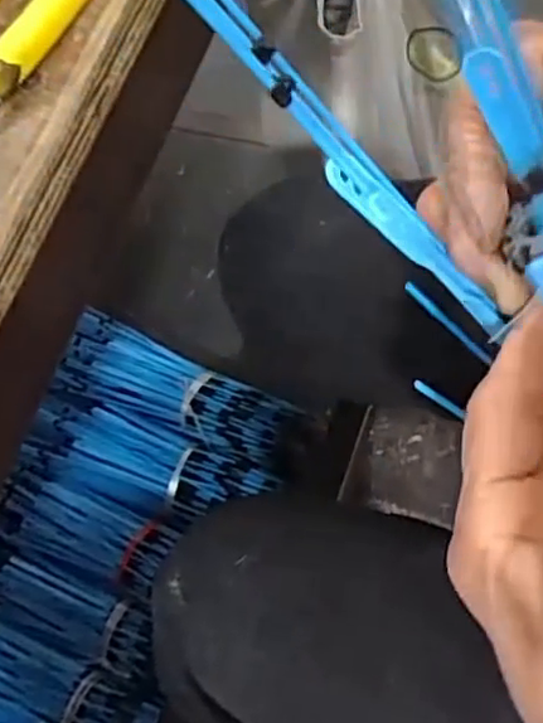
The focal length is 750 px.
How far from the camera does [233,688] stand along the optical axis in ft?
1.094

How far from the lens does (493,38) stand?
0.192 metres

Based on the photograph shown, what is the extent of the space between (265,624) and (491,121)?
0.221 m

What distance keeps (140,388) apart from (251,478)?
7.70 inches

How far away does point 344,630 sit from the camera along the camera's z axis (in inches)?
12.31

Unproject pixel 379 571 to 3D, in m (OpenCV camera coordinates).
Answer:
(0.049, 0.090, 0.333)

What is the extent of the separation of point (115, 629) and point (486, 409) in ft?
2.669

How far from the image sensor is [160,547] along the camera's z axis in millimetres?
920

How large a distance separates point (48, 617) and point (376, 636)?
0.726 m

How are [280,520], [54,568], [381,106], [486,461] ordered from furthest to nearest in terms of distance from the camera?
[54,568] → [381,106] → [280,520] → [486,461]

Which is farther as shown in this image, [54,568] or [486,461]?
[54,568]

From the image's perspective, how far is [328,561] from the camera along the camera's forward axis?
1.103ft

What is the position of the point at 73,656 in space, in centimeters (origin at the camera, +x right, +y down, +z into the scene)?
(-21.8, 33.3, 92.3)

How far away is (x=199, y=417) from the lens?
952 millimetres

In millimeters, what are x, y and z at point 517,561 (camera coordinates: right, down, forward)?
(58, 46, 173)

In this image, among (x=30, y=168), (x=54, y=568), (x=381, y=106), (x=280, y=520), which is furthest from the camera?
(x=54, y=568)

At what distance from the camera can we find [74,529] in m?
0.969

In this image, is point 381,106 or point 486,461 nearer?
point 486,461

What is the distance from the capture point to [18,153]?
0.249 meters

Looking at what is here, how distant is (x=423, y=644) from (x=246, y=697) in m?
0.079

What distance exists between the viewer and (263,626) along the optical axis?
0.322 metres

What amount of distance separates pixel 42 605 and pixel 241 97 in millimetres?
660
